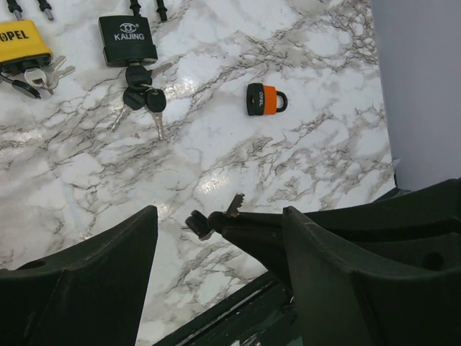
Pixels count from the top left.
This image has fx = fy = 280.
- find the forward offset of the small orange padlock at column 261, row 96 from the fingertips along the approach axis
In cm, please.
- 26.5 centimetres
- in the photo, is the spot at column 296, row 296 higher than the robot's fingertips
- No
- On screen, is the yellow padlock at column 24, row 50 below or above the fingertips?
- Above
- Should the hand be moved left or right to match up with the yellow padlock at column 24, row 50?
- Left
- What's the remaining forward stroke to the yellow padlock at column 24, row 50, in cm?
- 17.9 centimetres
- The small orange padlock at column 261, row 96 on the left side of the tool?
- No
